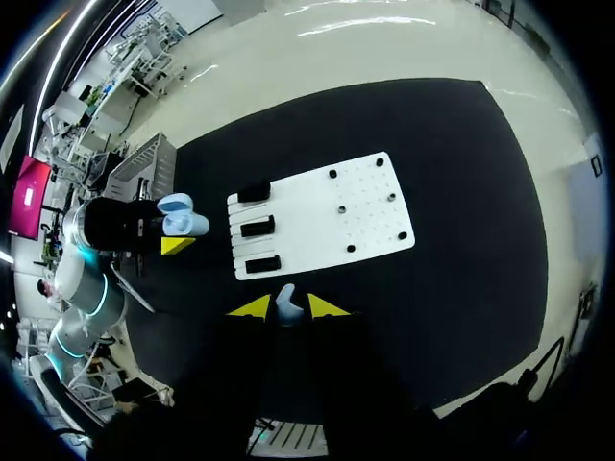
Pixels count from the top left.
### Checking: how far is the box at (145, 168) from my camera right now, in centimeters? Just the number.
49.7

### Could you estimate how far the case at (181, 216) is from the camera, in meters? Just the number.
0.183

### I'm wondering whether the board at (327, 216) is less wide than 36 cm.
yep

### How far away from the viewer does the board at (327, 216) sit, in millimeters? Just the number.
311

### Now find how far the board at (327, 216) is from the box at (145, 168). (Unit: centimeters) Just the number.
57.9

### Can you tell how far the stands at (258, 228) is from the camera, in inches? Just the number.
12.5

